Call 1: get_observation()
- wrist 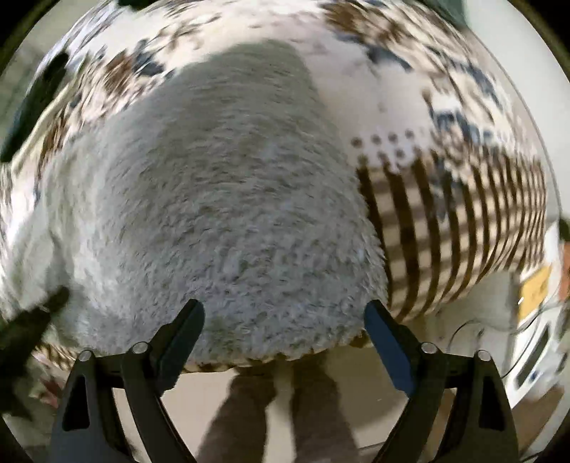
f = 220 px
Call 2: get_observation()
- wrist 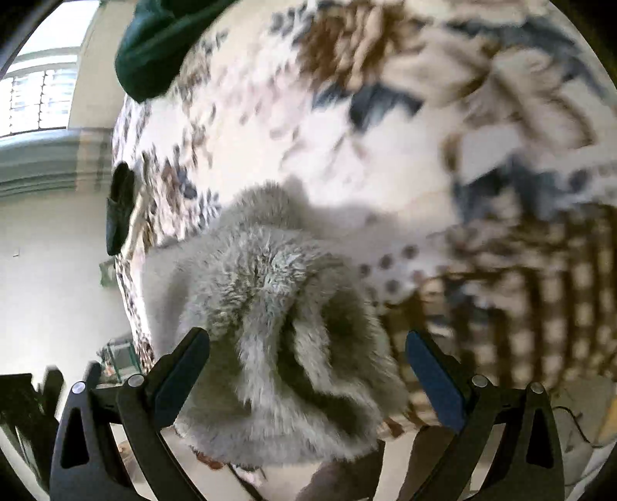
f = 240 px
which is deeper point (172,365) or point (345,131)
point (345,131)
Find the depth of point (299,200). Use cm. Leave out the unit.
21.0
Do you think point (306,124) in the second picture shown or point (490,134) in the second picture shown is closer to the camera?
point (490,134) in the second picture shown
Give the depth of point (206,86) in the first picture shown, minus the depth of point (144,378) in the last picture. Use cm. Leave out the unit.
9.6
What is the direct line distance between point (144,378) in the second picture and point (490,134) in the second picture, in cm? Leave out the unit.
21.8
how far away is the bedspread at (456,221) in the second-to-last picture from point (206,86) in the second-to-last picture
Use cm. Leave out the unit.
31.5
